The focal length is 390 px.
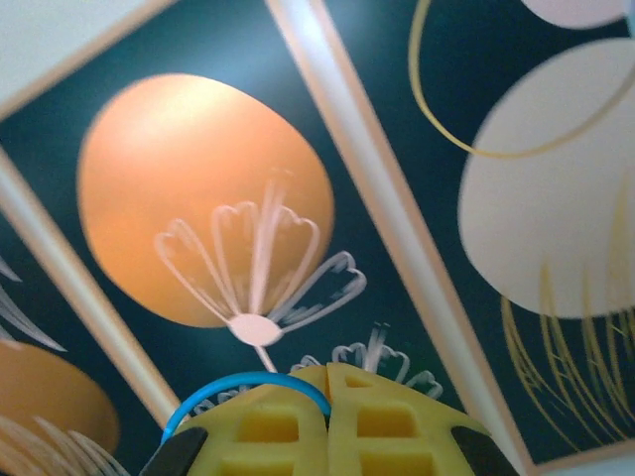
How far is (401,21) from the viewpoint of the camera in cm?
32.5

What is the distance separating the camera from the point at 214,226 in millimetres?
400

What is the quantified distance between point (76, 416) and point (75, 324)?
13.8 cm

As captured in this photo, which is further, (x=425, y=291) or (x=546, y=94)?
(x=425, y=291)

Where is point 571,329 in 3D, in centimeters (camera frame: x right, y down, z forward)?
(26.0, 9.0, 39.8)

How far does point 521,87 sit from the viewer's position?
33.3cm

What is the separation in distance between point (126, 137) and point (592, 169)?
17.14 inches

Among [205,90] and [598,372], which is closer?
[205,90]

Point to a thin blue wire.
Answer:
(248, 376)

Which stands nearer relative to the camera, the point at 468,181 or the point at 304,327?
the point at 468,181

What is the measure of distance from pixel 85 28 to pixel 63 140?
10.8cm

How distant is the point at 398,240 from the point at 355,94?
0.468 feet

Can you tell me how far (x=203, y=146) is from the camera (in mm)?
375

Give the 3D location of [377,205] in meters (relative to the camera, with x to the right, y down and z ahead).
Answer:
(0.058, -0.035, 0.377)

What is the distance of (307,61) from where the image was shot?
34.2 centimetres

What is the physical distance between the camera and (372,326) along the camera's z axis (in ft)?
1.374

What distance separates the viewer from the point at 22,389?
493 mm

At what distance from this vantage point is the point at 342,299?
412mm
